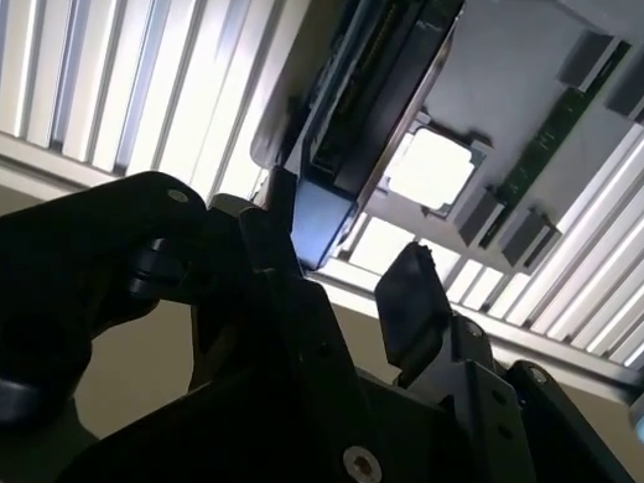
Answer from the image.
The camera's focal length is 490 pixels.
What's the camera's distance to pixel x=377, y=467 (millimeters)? 66 millimeters
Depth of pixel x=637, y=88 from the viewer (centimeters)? 26.7 centimeters
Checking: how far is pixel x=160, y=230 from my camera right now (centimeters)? 9.7 centimeters
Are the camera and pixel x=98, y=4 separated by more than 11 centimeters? yep
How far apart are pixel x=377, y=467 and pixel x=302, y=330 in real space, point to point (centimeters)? 2.6 centimeters
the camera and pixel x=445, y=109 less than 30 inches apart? yep
